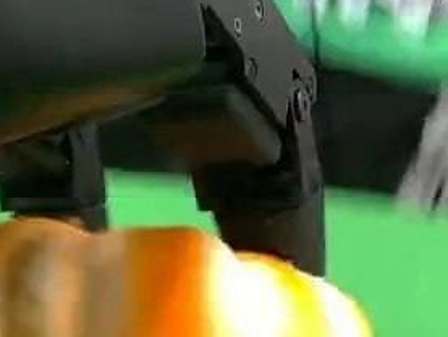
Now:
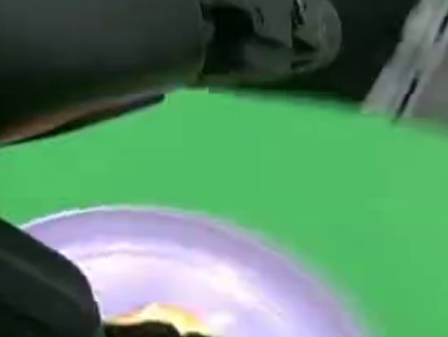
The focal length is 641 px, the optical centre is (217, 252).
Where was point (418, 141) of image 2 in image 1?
[446, 233]
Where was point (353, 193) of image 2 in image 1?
[375, 287]
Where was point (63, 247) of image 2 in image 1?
out of view
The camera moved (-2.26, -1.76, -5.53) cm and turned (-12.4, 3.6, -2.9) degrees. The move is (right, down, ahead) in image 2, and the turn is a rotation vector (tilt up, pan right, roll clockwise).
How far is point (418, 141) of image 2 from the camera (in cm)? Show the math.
In image 1: (446, 233)
Lens distortion: small
With the camera's turn undone = (446, 233) rotated by (12.4, -3.6, 2.9) degrees = (411, 104)
Parallax in y = 104 - 141 = -37 px
Pixels from centre = 104 - 252 = -148 px
Depth = (focal length × move down - pixels from centre × move ahead) / parallax = (641 × (-1.76) - (-148) × (-5.53)) / (-37) = (-1128.16 - 818.44) / (-37) = -1946.6 / (-37) = 52.6 cm
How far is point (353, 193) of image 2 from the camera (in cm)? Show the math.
In image 1: (375, 287)
Lens distortion: small
With the camera's turn undone = (375, 287) rotated by (12.4, -3.6, 2.9) degrees = (336, 155)
Parallax in y = 155 - 193 = -38 px
Pixels from centre = 155 - 252 = -97 px
Depth = (focal length × move down - pixels from centre × move ahead) / parallax = (641 × (-1.76) - (-97) × (-5.53)) / (-38) = (-1128.16 - 536.41) / (-38) = -1664.57 / (-38) = 43.8 cm
